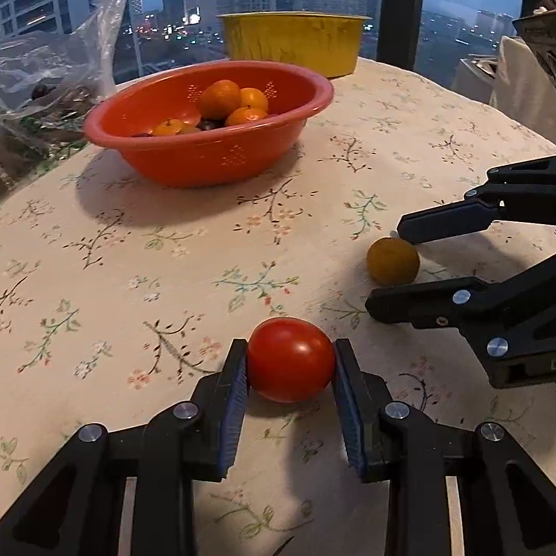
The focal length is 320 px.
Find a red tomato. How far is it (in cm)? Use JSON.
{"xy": [289, 353], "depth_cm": 10.3}
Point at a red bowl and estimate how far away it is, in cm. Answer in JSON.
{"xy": [228, 154], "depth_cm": 18.5}
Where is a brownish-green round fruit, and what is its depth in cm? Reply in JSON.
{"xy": [393, 261], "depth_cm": 15.0}
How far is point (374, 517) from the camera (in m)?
0.090
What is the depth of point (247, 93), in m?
0.259
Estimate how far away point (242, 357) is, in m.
0.106
